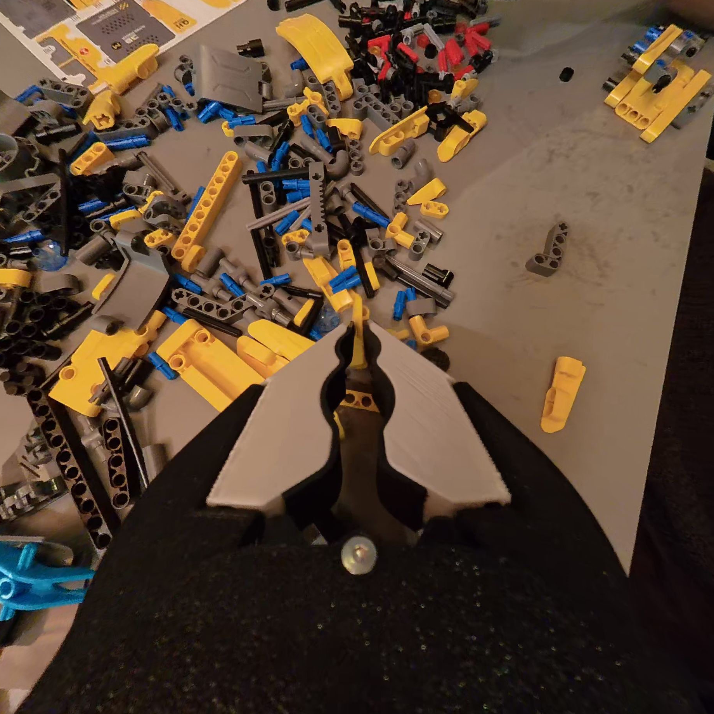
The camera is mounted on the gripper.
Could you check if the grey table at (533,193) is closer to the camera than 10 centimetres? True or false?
False.

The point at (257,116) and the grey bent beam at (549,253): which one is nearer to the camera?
The grey bent beam at (549,253).

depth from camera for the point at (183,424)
Around 14.9 centimetres.

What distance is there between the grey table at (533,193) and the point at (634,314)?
Around 8.9 centimetres.

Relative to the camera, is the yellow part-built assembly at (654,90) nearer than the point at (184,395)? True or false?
False.

